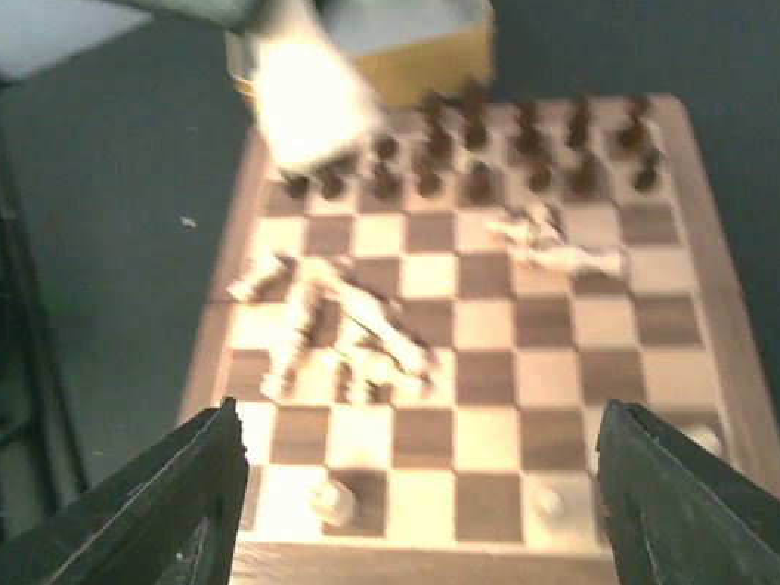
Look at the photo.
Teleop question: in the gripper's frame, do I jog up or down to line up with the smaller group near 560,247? Down
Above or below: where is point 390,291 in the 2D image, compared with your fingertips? Above
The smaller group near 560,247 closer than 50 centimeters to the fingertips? Yes
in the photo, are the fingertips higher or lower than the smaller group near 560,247 Lower
